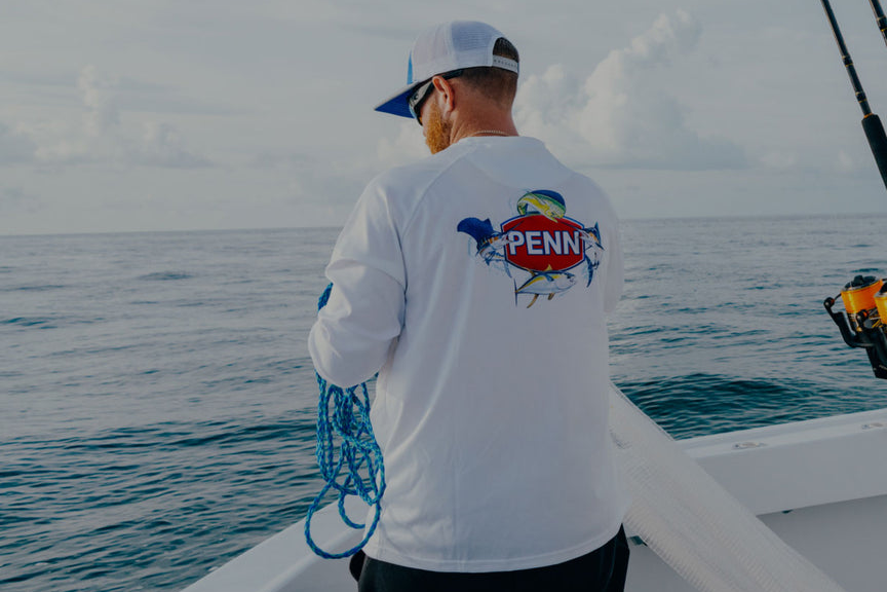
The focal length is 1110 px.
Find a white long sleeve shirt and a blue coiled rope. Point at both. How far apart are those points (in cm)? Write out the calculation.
White long sleeve shirt: pixel (483, 355), depth: about 159.1 cm
Blue coiled rope: pixel (347, 456), depth: about 186.0 cm
Offset in the image plane: about 27.5 cm
Depth offset = 186.0 - 159.1 = 26.9 cm
Distance = sqrt(offset in the image plane^2 + depth offset^2) = sqrt(27.5^2 + 26.9^2) = 38.5 cm
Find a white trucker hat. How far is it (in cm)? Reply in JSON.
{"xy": [447, 58], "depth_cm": 173.5}
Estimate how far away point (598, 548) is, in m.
1.704
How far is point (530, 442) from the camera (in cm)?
161.5
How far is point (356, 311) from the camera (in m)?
1.592
